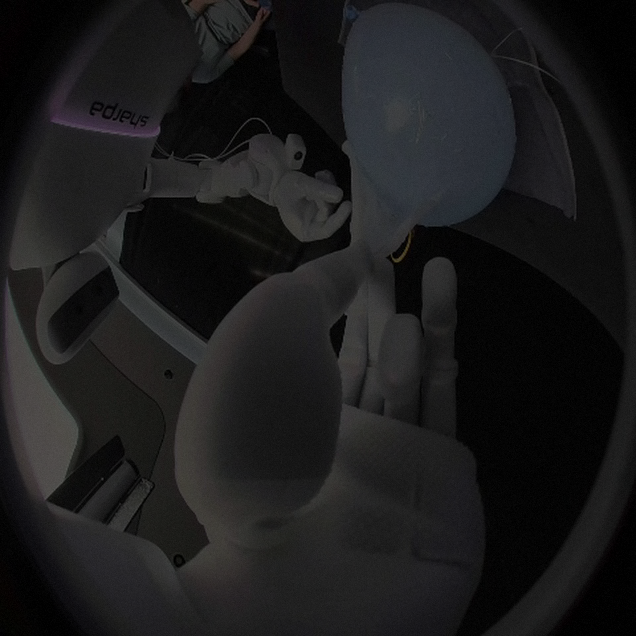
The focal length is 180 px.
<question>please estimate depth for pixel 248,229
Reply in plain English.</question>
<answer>Around 105.3 cm.</answer>
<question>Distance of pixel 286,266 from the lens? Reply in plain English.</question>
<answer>That's 118.5 cm.</answer>
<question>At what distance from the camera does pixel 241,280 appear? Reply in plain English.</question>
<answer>It's about 120.4 cm away.</answer>
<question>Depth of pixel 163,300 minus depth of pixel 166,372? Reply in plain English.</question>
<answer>16.5 cm more distance.</answer>
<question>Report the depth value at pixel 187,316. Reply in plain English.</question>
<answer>I'd estimate 129.4 cm.</answer>
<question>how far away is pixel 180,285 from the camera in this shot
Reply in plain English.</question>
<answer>115.7 cm, roughly.</answer>
